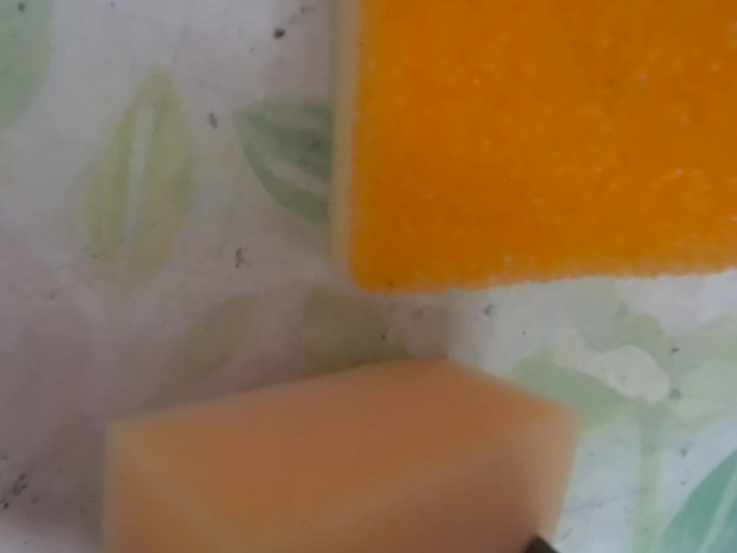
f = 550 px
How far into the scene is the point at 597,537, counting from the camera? 14.1 cm
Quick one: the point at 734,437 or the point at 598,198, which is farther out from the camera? the point at 734,437
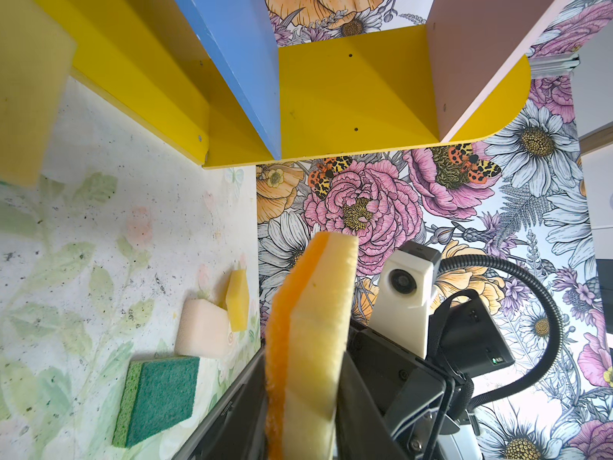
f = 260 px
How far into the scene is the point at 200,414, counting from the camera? 41.5 cm
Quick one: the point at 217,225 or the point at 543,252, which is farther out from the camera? the point at 543,252
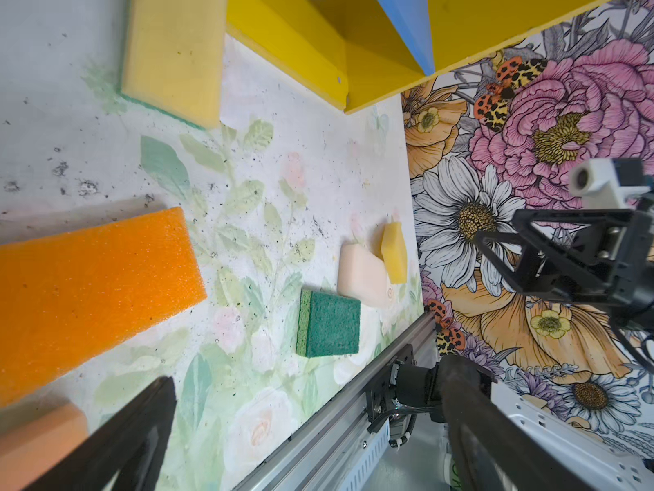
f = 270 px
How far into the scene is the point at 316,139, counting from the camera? 38.6 cm
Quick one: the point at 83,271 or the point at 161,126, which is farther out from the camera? the point at 161,126
